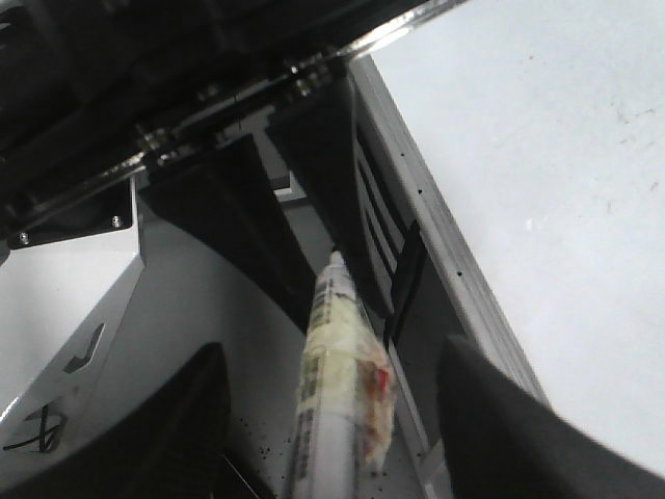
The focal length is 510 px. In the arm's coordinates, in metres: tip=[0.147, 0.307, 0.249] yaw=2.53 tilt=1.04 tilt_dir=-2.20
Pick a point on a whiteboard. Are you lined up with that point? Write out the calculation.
Whiteboard: at (540, 157)
Going straight down, the gripper lands at: (339, 376)
Gap right in the image ~ 0.118 m
Gap up in the image ~ 0.161 m
Image right, in the arm's axes = (cos(yaw), sin(yaw)) = (cos(2.53), sin(2.53)) = (-0.819, 0.574)
Image up, in the arm's axes = (-sin(yaw), cos(yaw)) = (-0.574, -0.819)
Move = gap right * image right + gap up * image up = 0.118 * (-0.819, 0.574) + 0.161 * (-0.574, -0.819) = (-0.189, -0.064) m
Goal = tip + move = (0.147, 0.307) + (-0.189, -0.064) = (-0.042, 0.243) m
Distance to move = sqrt((-0.189)**2 + (-0.064)**2) = 0.200 m
Lined up (within 0.02 m)? 0.200 >= 0.02, so no
